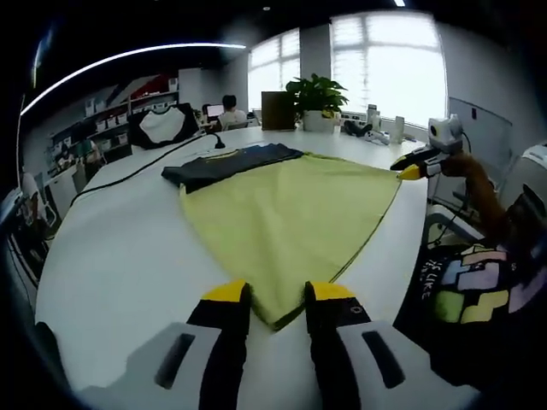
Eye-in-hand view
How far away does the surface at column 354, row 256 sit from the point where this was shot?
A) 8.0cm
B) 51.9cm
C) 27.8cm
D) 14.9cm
D)

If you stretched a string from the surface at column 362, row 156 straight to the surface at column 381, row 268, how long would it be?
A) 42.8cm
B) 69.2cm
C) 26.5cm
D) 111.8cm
A)

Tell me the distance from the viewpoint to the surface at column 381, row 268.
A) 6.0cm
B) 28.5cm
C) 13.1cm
C)

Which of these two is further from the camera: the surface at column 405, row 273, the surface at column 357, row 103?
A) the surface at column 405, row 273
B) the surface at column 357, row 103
B)

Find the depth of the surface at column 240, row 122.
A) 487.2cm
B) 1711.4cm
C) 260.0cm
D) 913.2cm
C)

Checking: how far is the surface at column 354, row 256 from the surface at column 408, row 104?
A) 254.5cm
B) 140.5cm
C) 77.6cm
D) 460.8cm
A)

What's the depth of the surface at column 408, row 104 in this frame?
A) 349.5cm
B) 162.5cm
B)

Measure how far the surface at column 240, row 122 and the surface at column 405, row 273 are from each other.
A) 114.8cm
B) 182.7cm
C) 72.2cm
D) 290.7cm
D)

